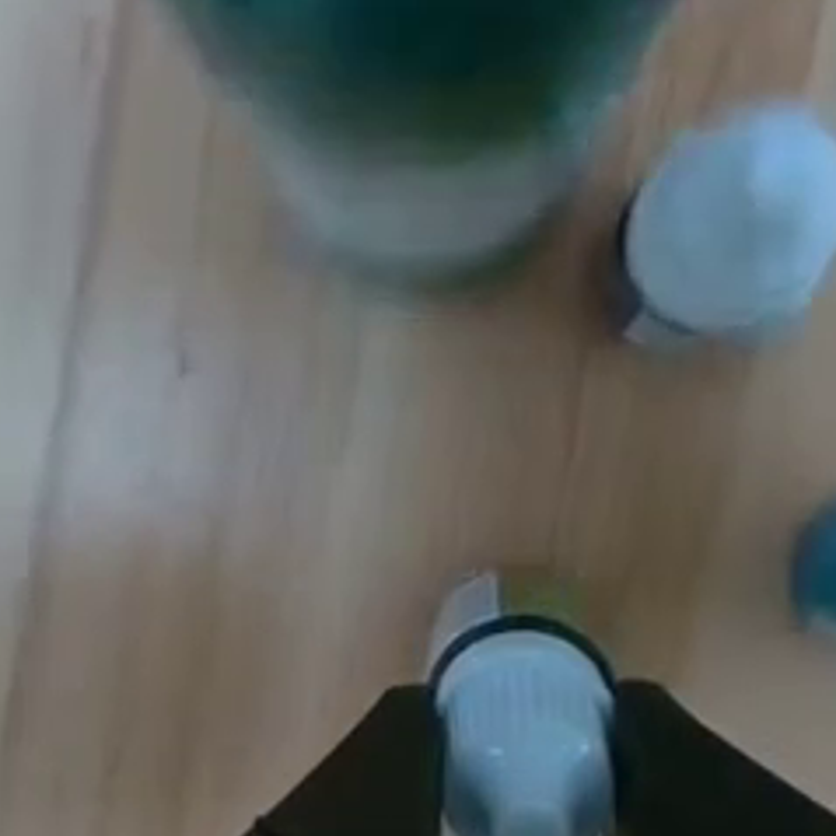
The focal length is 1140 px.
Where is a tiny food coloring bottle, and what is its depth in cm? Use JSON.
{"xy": [519, 739], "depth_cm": 9.3}
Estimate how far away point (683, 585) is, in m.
0.128
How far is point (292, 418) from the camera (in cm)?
12.7
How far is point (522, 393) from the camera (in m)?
0.127
